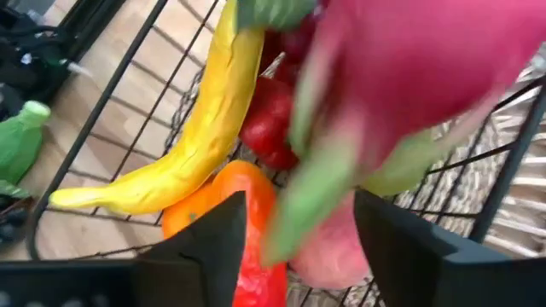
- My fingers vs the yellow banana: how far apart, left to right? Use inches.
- left by 3.9 inches
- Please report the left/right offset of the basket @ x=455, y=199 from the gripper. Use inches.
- right by 4.9 inches
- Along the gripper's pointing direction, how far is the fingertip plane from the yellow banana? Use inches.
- 3.0 inches
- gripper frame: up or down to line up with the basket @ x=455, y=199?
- down
